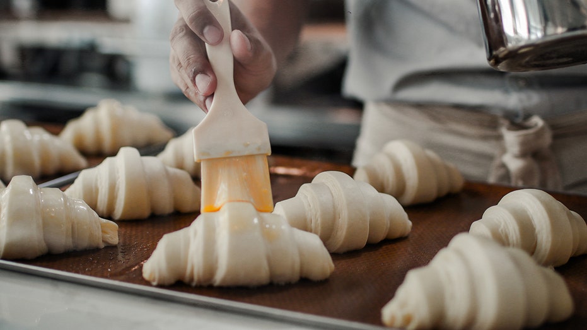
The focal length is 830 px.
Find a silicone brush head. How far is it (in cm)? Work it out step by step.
Pixel: (236, 182)
Edges: (202, 183), (270, 182)
Apparent size = sqrt((270 - 202)^2 + (183 - 182)^2) = 68 px
Real size: about 5.3 cm
Distance = focal length * real size / apparent size = 830 * 5.3 / 68 = 64.7 cm
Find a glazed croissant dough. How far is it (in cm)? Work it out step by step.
Pixel: (237, 251)
Edges: (148, 259), (324, 249)
Apparent size = sqrt((324 - 148)^2 + (259 - 249)^2) = 176 px
Real size: about 12.3 cm
Distance = focal length * real size / apparent size = 830 * 12.3 / 176 = 58.0 cm
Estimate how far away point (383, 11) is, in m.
0.899
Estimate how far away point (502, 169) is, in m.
0.845
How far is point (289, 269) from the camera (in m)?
0.583
